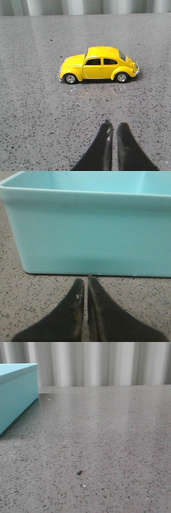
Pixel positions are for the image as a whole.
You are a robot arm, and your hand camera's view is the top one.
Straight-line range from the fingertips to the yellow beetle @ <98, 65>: 17 cm.
